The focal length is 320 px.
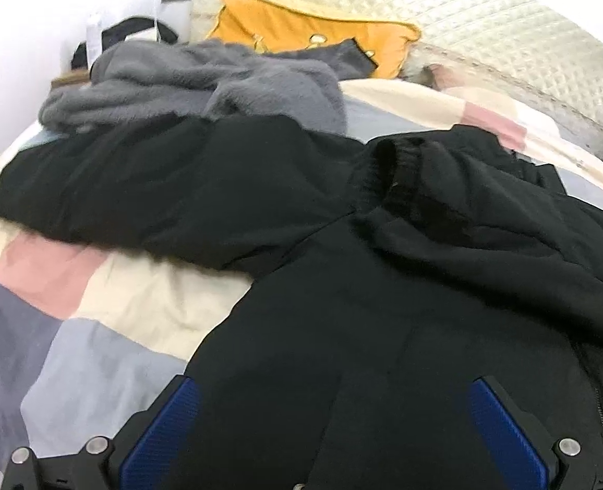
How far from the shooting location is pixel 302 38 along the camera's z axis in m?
0.80

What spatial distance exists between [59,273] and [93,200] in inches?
3.05

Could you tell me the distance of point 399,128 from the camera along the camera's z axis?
0.54m

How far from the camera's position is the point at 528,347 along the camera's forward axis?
179 millimetres

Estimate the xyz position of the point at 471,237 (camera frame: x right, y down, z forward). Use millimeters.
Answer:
(127, -8, 217)

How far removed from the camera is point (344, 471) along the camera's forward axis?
127mm

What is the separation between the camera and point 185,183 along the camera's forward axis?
27.7 centimetres

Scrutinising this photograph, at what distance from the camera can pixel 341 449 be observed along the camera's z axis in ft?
0.45

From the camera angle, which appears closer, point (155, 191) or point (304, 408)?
point (304, 408)

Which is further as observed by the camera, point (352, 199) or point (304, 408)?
point (352, 199)

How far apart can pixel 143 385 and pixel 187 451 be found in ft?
0.23

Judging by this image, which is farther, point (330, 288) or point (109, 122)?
point (109, 122)

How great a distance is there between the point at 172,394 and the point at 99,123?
1.662 feet

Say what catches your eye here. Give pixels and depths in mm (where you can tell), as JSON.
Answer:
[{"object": "ribbed cuff", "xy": [403, 159], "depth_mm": 237}, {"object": "grey fleece garment", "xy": [210, 82], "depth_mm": 464}, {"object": "large black padded jacket", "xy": [440, 306], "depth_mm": 211}, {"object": "quilted headboard", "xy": [492, 46], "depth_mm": 771}, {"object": "patchwork bedcover", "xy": [49, 306]}, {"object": "yellow pillow", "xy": [305, 34], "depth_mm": 796}]

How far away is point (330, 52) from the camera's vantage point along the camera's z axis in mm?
723

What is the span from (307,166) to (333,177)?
1.15 inches

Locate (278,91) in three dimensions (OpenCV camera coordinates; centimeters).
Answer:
(-3.4, -20.5, 39.2)

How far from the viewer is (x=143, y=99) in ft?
1.46
